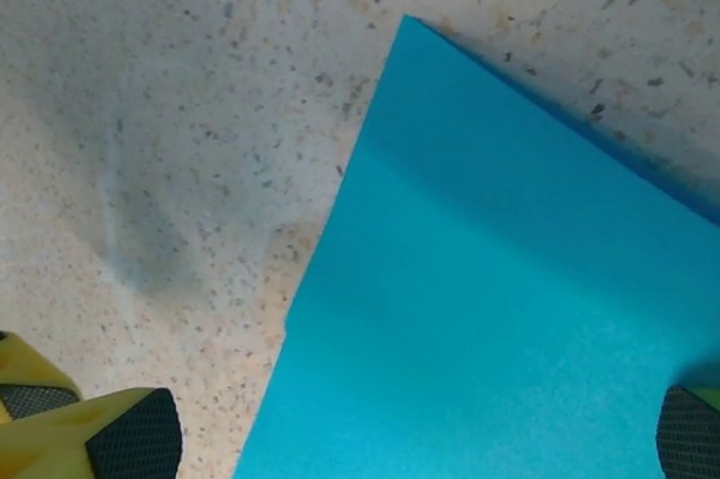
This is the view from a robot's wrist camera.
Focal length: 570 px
- Please estimate how far the teal paper sheet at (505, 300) lies ahead of the gripper tips along its pointing axis. I need it in centimeters.
- 2.8 cm
- Say whether the teal paper sheet is left of the gripper. Reply YES or NO.
- NO
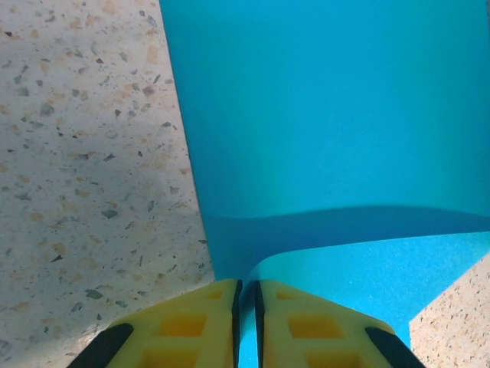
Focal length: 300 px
- Please estimate how far the teal paper sheet at (335, 115) lies ahead of the gripper tips along its pointing axis. I need it in centimeters.
- 5.5 cm
- Say whether the teal paper sheet at (335, 115) is left of the gripper. Reply YES or NO.
- NO
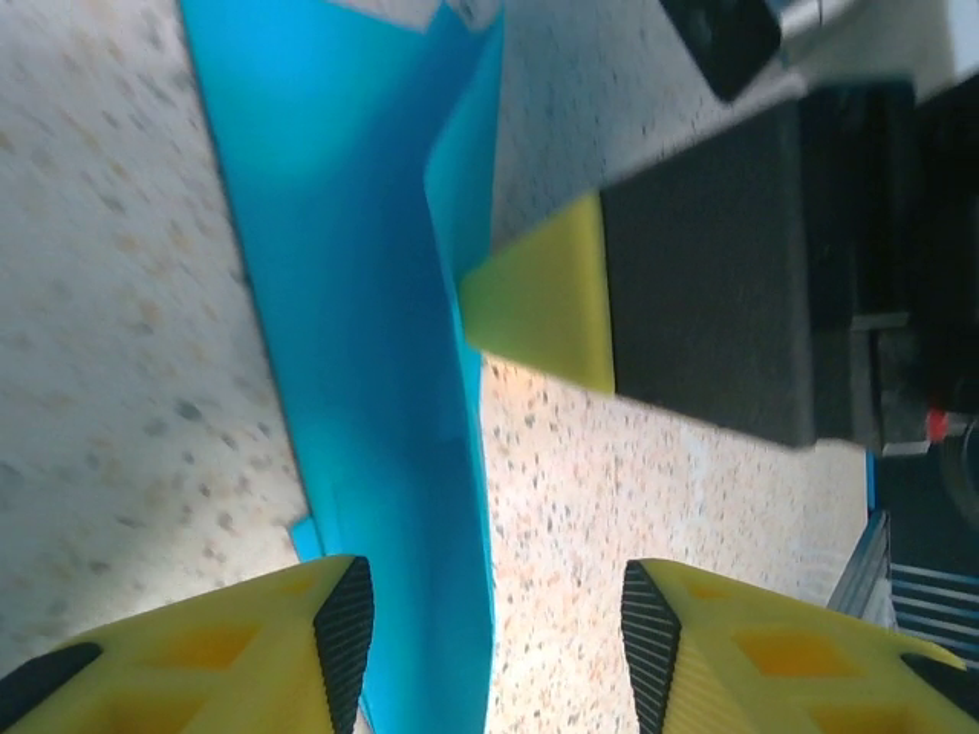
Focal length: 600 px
- Please estimate how far the teal paper sheet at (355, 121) lies ahead of the gripper tips along its pointing axis. I need it in centimeters.
- 7.2 cm
- Say whether the teal paper sheet is left of the gripper. Reply YES or NO.
- YES
